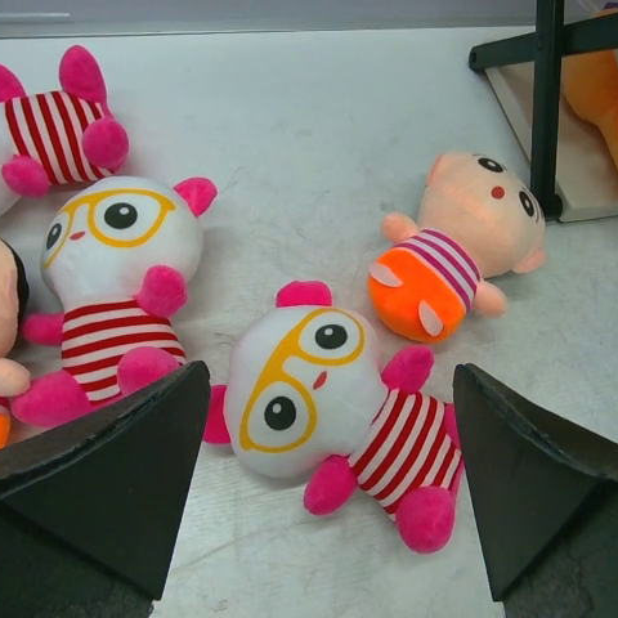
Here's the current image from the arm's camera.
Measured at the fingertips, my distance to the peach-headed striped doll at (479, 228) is 0.27 m.
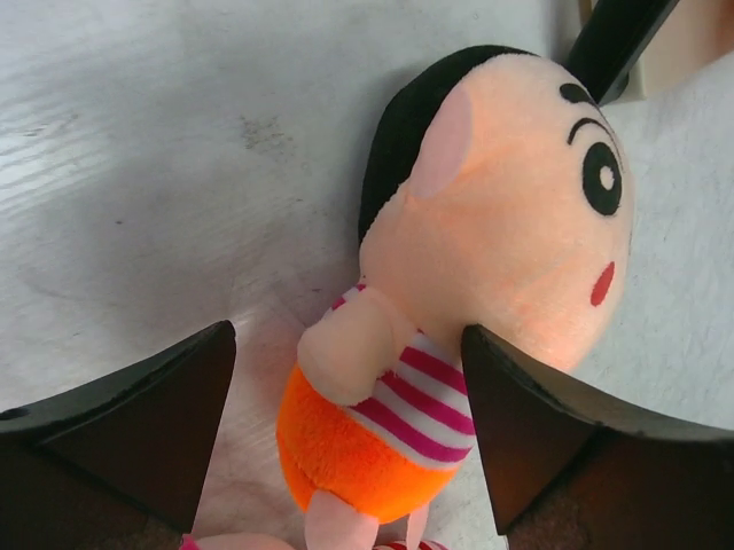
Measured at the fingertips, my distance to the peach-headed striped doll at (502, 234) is 0.06 m.
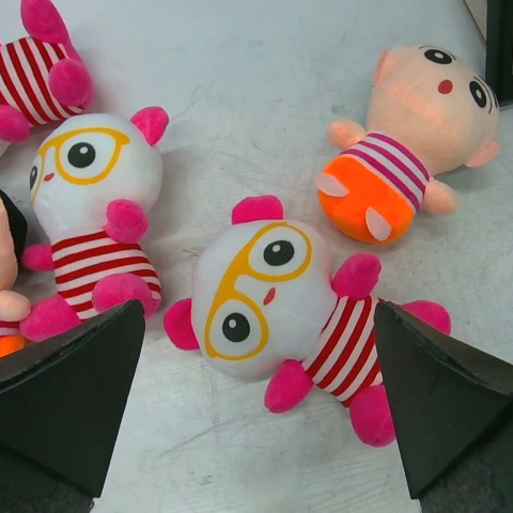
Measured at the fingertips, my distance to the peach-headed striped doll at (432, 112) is 0.24 m.
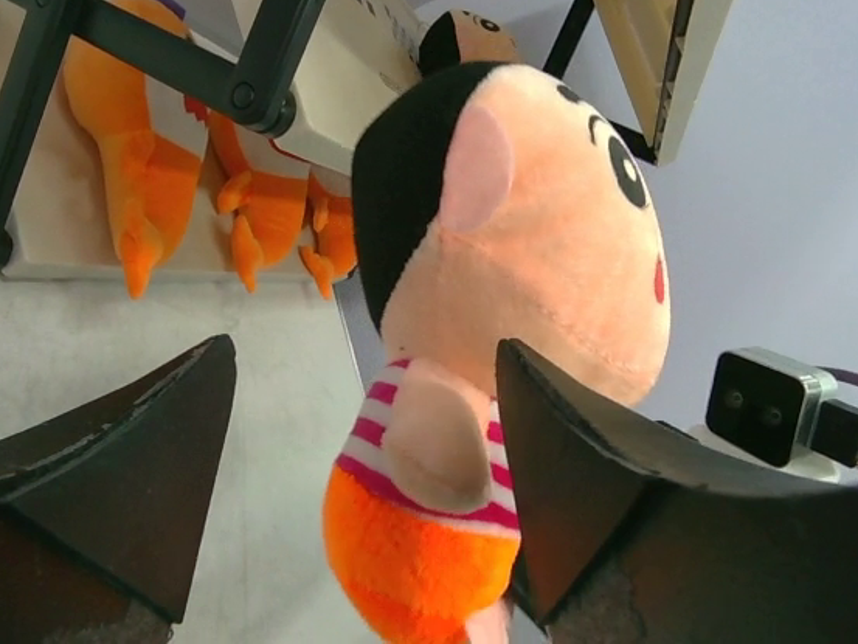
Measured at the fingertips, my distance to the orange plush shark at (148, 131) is 0.33 m.
